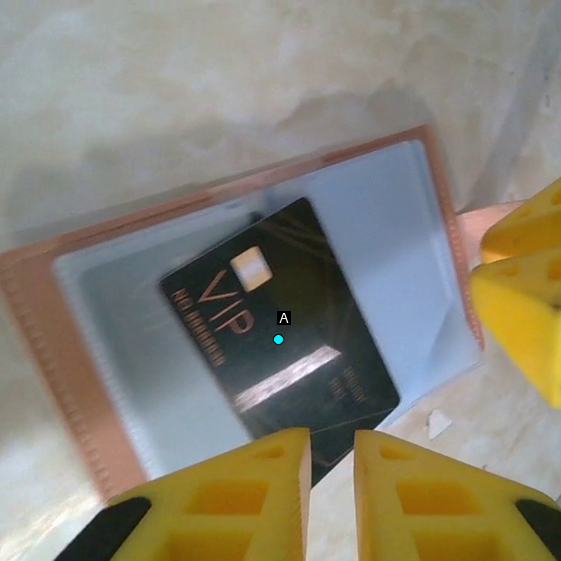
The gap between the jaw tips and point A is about 5 centimeters.
